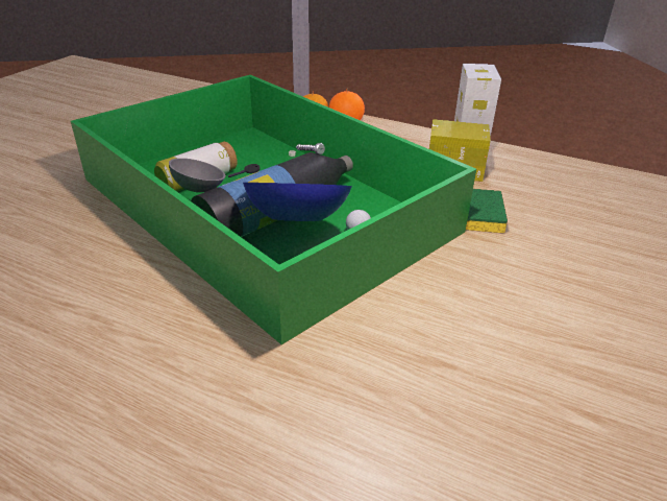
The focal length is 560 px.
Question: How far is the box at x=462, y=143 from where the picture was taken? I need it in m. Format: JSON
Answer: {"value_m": 1.070}

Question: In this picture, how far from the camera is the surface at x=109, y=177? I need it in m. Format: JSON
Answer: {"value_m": 0.976}

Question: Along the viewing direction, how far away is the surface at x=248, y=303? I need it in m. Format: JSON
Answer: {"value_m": 0.756}

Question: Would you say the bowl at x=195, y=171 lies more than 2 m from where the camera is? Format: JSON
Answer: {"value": false}

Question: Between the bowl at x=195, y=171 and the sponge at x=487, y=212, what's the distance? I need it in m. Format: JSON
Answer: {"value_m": 0.498}

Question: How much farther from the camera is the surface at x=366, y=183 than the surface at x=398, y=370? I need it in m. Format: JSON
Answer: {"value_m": 0.381}

